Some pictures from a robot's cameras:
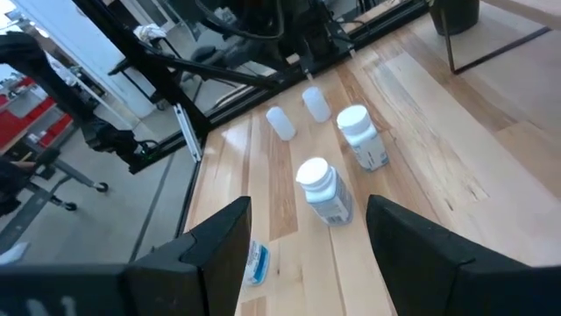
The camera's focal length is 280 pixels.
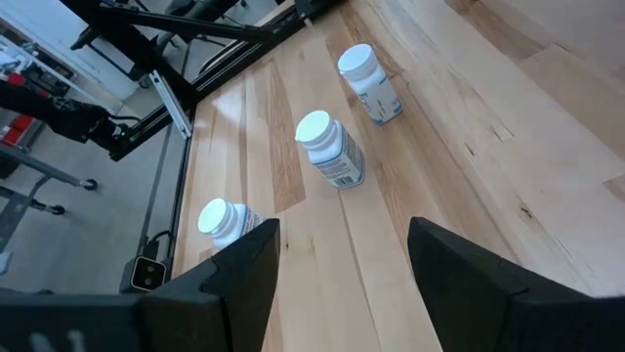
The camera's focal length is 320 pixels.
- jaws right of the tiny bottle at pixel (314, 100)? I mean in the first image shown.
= nope
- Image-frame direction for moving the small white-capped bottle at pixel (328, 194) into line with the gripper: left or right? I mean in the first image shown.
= left
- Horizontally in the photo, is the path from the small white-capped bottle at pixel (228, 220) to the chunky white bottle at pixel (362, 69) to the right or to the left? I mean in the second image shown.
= right
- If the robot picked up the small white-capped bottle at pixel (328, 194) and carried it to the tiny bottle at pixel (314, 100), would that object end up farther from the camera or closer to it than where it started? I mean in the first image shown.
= farther
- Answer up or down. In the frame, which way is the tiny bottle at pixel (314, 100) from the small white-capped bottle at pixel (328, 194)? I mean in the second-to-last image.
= up
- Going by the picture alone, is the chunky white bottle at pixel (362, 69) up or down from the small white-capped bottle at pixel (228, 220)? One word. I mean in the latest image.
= up
